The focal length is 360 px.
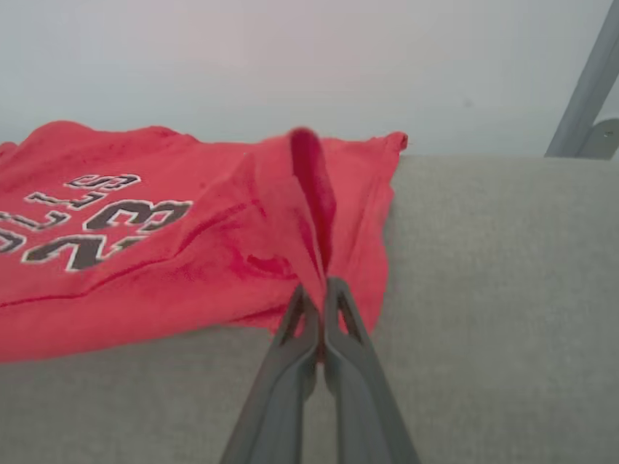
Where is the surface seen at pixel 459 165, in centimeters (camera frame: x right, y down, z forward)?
(12.3, -5.4, 29.1)

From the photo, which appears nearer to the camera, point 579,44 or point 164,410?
point 164,410

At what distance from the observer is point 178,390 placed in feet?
0.66

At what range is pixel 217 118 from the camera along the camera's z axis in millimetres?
445

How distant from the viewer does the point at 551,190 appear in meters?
0.27

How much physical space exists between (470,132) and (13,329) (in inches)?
18.52

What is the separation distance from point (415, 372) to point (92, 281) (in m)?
0.20

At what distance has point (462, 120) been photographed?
421 mm

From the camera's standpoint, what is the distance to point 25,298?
0.733ft

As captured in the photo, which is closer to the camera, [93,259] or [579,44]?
[93,259]

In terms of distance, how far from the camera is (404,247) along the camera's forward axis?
0.24 metres

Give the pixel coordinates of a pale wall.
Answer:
(284, 39)

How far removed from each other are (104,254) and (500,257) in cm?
26.1

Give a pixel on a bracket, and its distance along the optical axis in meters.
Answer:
(606, 140), 0.455 meters

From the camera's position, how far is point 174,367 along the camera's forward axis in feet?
0.68

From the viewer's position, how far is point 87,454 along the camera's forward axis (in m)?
0.18

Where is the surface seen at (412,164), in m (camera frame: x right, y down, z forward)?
(0.085, -0.057, 0.296)

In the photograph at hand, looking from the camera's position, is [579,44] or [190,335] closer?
[190,335]

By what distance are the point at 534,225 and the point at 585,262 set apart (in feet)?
0.13
